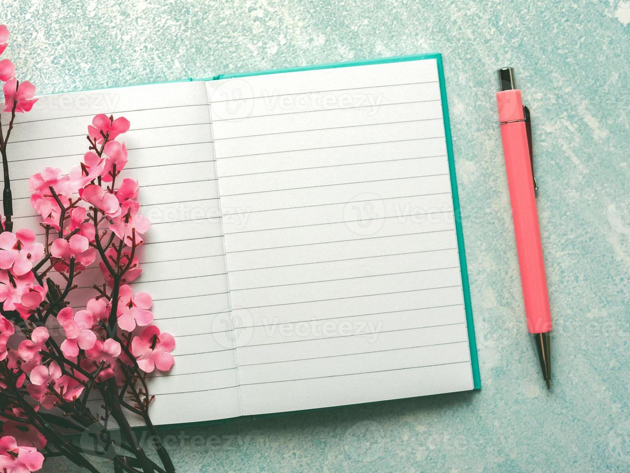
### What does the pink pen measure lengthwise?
approximately 5.7 inches

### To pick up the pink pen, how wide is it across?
approximately 0.4 inches

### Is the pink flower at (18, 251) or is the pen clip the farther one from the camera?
the pen clip

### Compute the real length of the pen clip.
approximately 1.6 inches

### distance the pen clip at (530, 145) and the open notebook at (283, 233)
approximately 4.8 inches

